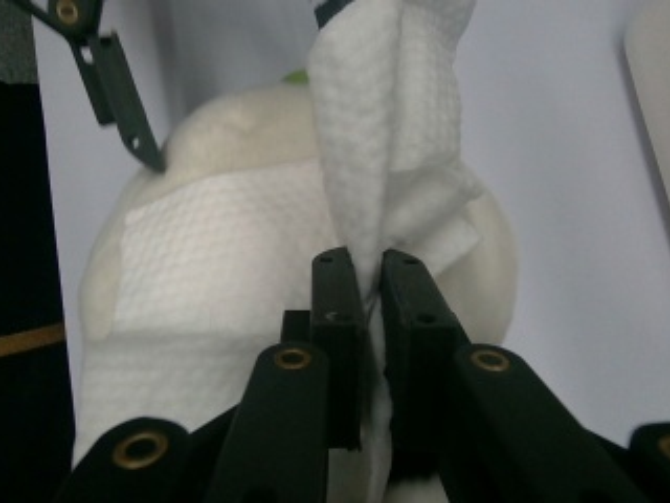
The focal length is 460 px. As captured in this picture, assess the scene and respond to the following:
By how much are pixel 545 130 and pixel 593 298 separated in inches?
3.87

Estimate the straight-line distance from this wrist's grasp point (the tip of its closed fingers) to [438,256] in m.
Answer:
0.029

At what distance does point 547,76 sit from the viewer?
0.278 metres

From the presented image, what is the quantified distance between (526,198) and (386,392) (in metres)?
0.195

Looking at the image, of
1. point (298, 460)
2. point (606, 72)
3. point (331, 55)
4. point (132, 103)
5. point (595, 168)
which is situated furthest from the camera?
point (606, 72)

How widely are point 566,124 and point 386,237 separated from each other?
205 millimetres

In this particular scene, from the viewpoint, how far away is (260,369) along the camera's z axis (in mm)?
67

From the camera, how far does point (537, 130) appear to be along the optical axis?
0.866ft

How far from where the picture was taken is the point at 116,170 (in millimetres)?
221

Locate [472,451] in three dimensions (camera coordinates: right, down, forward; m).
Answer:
(0.019, 0.028, 0.064)

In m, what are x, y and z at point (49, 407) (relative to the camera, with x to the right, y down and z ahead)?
(-0.178, 0.097, 0.274)

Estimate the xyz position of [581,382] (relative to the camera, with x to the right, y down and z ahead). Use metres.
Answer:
(0.118, 0.063, 0.222)

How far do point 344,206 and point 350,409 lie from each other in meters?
0.050

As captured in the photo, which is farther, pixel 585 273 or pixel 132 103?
pixel 585 273

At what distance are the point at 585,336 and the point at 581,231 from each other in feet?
0.185

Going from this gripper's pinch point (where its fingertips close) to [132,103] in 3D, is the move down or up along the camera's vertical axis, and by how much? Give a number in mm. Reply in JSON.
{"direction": "up", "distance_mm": 48}

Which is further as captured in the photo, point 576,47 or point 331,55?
point 576,47

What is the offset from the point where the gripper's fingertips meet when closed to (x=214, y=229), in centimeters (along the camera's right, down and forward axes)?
(-3.6, -1.2, 0.6)

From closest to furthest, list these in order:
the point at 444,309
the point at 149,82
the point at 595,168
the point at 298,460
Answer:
the point at 298,460
the point at 444,309
the point at 149,82
the point at 595,168

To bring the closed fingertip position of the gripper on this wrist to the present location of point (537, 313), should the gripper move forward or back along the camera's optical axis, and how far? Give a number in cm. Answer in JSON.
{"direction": "forward", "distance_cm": 11.7}

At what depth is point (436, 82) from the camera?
0.122 metres

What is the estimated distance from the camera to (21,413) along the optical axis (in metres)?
0.268

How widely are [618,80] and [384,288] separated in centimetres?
27.3

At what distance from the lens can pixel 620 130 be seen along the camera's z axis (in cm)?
27.2

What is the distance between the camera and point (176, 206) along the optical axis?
0.126m

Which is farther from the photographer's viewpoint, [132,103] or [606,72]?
[606,72]

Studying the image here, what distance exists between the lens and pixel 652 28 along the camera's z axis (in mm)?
262
